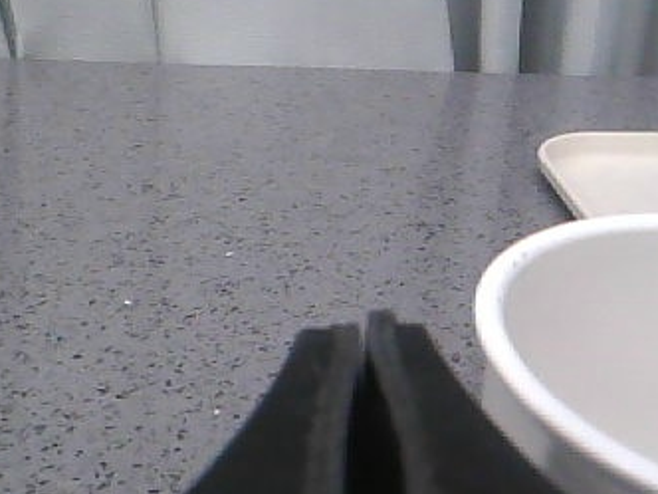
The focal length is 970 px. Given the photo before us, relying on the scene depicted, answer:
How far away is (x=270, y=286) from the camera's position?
13.33 inches

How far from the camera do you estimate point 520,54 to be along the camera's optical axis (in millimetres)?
608

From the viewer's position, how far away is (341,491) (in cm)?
8.6

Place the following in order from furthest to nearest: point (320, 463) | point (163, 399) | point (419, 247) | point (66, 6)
point (66, 6) > point (419, 247) > point (163, 399) > point (320, 463)

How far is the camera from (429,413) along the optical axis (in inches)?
3.67

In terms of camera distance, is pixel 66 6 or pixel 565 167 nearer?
pixel 565 167

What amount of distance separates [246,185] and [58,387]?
160mm

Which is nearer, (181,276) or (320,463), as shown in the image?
(320,463)

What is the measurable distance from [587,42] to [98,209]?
34.2 centimetres

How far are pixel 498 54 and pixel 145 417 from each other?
15.53 inches

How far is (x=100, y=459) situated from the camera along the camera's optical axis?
253 mm

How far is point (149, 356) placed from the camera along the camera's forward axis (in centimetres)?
29.6

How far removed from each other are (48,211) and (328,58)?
0.251 meters

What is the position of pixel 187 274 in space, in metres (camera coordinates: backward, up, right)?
(-0.344, -0.009, -0.049)

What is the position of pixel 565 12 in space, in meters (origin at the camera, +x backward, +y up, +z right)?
(-0.592, 0.145, 0.147)

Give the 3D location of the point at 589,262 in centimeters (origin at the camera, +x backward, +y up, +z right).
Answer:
(-18.5, -0.3, 5.0)

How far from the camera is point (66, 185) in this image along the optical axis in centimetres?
41.4

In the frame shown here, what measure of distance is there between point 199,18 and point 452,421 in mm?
519

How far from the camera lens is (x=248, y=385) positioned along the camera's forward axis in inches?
11.18

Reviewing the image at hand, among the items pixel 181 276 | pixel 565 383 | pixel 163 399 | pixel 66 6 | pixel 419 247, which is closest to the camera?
pixel 565 383

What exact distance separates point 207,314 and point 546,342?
0.159 meters

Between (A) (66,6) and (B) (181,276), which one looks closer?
(B) (181,276)

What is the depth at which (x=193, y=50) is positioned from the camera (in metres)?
0.588
